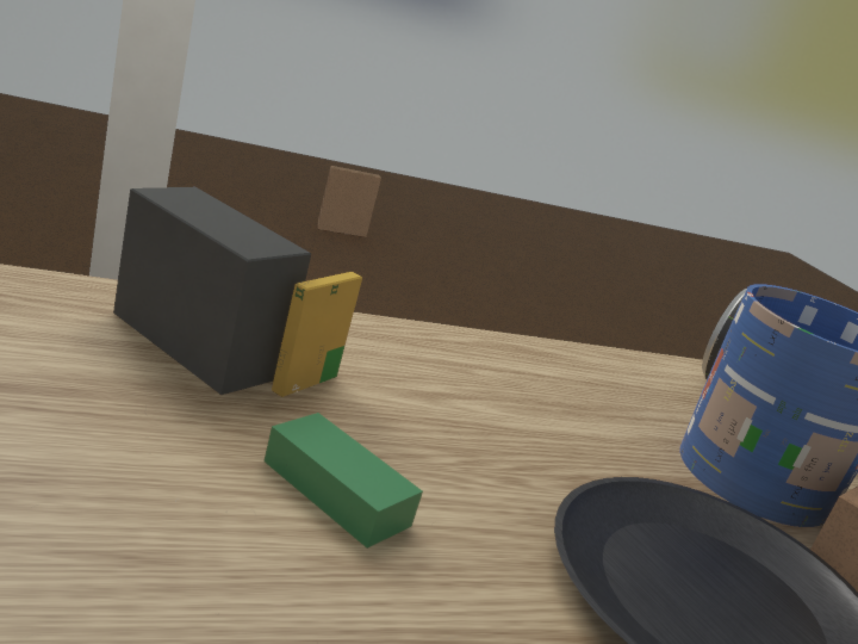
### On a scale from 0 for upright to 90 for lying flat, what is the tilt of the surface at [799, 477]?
Approximately 2°.

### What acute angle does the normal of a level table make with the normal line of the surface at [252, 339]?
Approximately 90°.

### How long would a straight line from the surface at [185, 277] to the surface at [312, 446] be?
Approximately 11.4 cm.

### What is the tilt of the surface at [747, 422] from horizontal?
Approximately 89°.

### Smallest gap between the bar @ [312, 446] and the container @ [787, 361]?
Approximately 18.5 cm.

